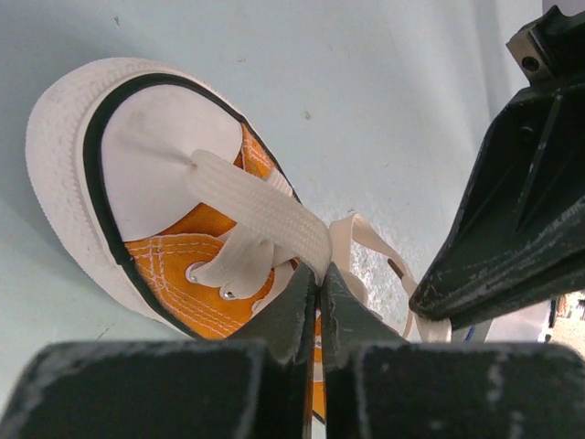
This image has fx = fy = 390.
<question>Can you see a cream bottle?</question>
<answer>no</answer>
<question>Locate the sneaker and estimate the distance from the camera (millimeters).</question>
<answer>(176, 251), 134mm</answer>
